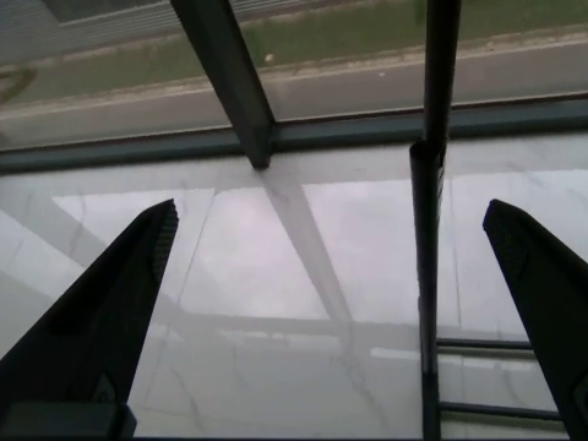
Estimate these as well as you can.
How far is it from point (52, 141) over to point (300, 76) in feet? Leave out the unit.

3.8

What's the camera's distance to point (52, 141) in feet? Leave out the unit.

5.6

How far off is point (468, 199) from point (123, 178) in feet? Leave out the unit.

4.1

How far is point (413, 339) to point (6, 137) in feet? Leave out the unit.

6.1

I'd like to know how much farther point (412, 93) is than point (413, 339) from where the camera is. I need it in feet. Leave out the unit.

1.0

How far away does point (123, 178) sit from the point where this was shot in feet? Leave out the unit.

5.1

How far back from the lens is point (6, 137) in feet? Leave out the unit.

5.7

